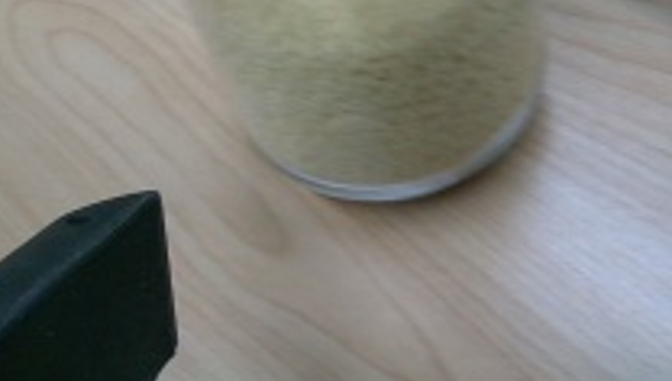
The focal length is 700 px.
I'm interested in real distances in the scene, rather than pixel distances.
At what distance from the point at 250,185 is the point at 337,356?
0.05 m

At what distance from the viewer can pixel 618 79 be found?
17.6 centimetres

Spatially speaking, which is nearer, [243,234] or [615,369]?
[615,369]

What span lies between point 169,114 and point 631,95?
120 millimetres

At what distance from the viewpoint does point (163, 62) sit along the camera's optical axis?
20.2cm

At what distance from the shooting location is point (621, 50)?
18.1 cm

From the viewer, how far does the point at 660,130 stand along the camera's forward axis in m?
0.16

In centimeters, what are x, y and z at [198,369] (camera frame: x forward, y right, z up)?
(15.2, -2.8, -3.7)

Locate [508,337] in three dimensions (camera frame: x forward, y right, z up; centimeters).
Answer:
(14.3, 3.6, -3.0)

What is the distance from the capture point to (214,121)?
18.7 cm

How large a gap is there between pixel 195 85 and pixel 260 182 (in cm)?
3.9

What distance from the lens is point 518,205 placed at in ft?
0.53

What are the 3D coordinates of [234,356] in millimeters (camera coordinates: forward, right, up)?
(152, -21, -35)

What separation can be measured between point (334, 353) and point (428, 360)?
0.064 feet

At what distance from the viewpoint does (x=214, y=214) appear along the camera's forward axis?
0.17m

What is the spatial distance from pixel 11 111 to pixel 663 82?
17.3 centimetres

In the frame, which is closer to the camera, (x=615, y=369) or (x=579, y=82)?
(x=615, y=369)

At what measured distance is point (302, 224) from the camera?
0.546 ft

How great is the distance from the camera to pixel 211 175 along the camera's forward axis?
0.18 meters

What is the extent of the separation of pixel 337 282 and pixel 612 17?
108mm
